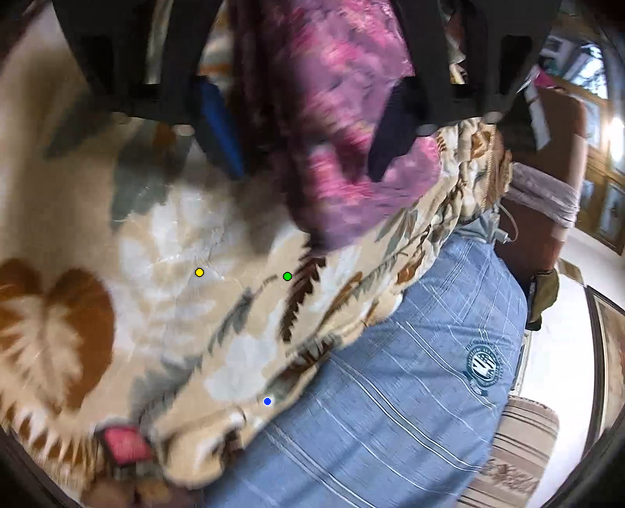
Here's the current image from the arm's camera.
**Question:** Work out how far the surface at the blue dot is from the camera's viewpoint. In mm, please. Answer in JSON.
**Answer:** {"value_mm": 235}

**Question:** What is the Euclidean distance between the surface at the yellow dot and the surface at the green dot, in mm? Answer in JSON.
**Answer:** {"value_mm": 88}

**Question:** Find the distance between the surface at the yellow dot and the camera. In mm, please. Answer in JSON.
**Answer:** {"value_mm": 128}

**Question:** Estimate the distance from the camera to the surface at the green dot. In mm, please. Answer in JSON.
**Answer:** {"value_mm": 203}

